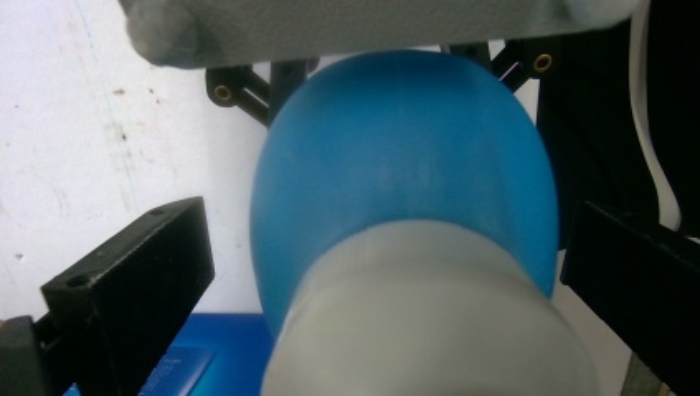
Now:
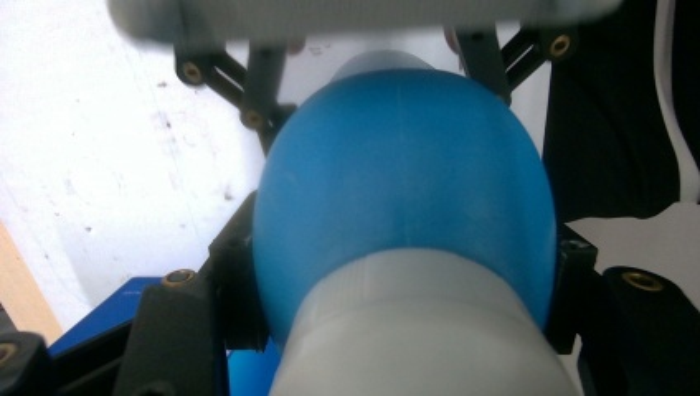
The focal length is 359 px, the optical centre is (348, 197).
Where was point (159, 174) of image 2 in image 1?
[110, 192]
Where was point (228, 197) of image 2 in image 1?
hidden
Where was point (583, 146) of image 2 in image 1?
[565, 174]
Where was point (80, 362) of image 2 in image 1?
on the gripper
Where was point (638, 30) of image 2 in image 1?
[613, 62]
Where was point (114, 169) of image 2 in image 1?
[57, 185]
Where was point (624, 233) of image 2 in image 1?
hidden
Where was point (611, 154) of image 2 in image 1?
[593, 183]
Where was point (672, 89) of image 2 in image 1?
[648, 120]
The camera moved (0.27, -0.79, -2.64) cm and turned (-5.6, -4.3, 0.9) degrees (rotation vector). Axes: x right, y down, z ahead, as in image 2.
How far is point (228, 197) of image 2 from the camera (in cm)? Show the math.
Match in image 1: hidden, so can't triangulate
Estimated depth ≈ 31.0 cm
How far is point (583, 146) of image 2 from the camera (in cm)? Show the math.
Match in image 1: (565, 174)
Lens distortion: small
Without the rotation = (565, 174) rotated by (5.6, 4.3, -0.9) degrees = (606, 132)
Disparity in x = 606 - 583 = 23 px
Pixels from centre = 606 - 348 = 258 px
Depth = (focal length × move right - pixels from centre × move ahead) / disparity = (359 × 0.27 - 258 × (-2.64)) / 23 = (96.93 - (-681.12)) / 23 = 778.05 / 23 = 33.8 cm
